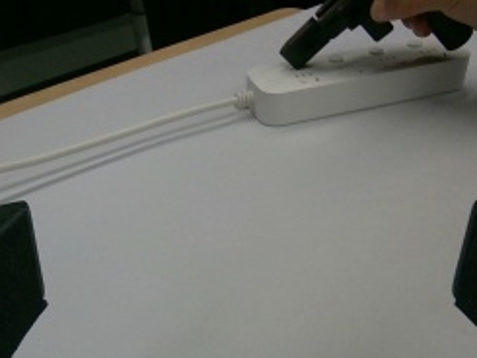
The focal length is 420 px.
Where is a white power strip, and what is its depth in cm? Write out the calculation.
Location: (374, 76)
Opposite edges: (253, 98), (466, 62)
Span in pixels = √((466 − 253)² + (98 − 62)²) = 216 px
Physical span ≈ 19.6 cm
Distance from the camera = focal length × physical span / span in pixels = 420 × 19.6 / 216 = 38.1 cm
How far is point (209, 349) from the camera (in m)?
0.21
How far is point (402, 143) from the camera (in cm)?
33.6
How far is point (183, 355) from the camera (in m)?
0.20
